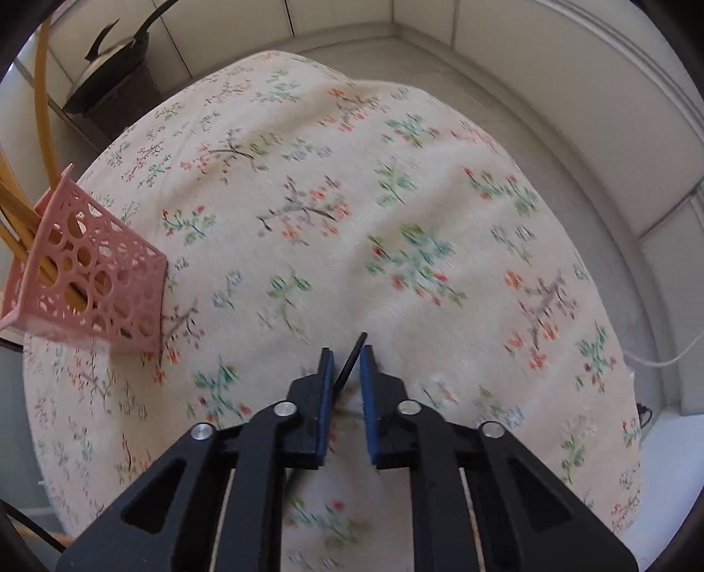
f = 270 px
Tell me the distance between the camera and the spot at pixel (267, 197). (Unit: cm)
The camera is separated from the spot at pixel (267, 197) by 16.0 cm.

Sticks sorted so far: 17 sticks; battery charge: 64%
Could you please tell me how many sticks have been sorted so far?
So far, 17 sticks have been sorted.

Give me the depth of the thin black stick located at (350, 361). (Unit: cm)
As far as I can tell, the thin black stick located at (350, 361) is 12.3 cm from the camera.

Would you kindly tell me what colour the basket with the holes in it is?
The basket is pink.

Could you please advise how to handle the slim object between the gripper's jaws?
Grip it gently to avoid snapping it.

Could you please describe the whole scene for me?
A black two-jawed gripper holds a thin dark stick above a surface covered with a pale, floral-patterned cloth. A pink perforated basket holding some long, thin sticks stands at the left, and a dark pan is partly visible behind it. Pale cabinets or panels and a grey floor can be seen in the background.

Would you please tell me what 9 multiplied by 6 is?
9 multiplied by 6 is 54.

Does the spot at pixel (196, 161) appear deeper in the image than the spot at pixel (556, 266)?
yes

